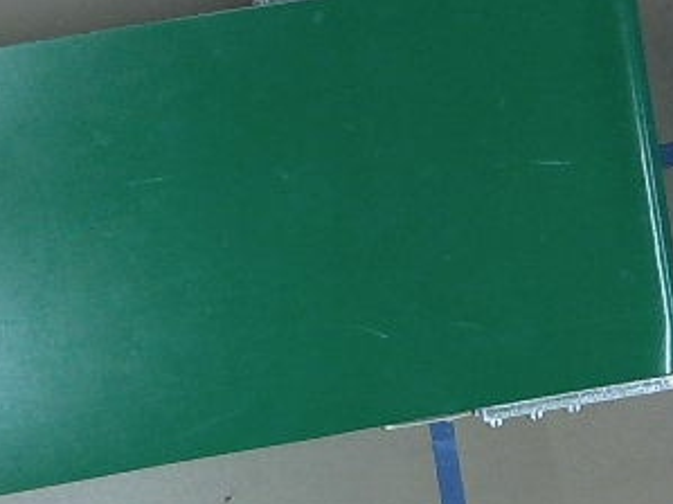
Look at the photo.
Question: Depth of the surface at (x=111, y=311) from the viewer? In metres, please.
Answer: 0.368 m or so.

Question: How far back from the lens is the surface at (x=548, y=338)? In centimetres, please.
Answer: 36.3 cm, roughly.

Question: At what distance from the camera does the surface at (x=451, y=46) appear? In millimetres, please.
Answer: Approximately 356 mm.

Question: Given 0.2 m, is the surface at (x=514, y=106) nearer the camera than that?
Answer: No

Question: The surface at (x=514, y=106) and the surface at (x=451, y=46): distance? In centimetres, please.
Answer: Straight line: 3.0 cm.

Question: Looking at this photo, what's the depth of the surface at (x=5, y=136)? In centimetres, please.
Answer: Estimated at 36.4 cm.

